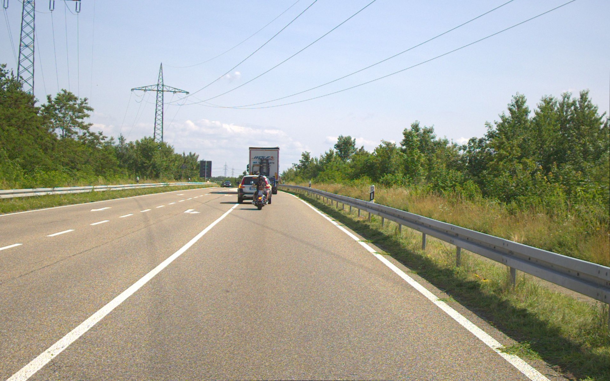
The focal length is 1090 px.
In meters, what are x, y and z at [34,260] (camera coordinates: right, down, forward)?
(-4.51, 1.24, 18.30)

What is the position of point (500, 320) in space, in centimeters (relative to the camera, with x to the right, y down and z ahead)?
(207, 140, 1143)

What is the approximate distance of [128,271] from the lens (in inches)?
658

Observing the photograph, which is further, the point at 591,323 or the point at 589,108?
the point at 589,108

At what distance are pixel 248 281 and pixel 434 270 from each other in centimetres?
330

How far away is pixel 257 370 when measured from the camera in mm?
8396

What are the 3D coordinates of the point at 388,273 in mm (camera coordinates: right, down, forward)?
(1349, 1355, 17124)

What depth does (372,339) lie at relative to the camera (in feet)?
33.6

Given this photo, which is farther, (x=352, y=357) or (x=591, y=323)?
(x=591, y=323)

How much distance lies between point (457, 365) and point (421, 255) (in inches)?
428

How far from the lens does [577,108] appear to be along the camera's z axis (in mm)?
73532

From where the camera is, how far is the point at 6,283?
1448cm

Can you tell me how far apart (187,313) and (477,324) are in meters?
3.14

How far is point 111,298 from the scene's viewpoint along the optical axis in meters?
13.0

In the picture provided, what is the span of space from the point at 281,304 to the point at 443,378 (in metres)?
4.65

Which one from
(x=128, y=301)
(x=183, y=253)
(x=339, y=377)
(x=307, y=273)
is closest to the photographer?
(x=339, y=377)

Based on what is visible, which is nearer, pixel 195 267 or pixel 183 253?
pixel 195 267

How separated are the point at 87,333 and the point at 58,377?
2164mm

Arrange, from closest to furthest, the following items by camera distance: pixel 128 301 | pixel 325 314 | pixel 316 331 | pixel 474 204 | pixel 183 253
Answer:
pixel 316 331 → pixel 325 314 → pixel 128 301 → pixel 183 253 → pixel 474 204

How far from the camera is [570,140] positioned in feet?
226

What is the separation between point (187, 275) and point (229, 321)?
505 cm

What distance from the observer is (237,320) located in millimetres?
11288

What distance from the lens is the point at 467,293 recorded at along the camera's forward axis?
45.4 ft
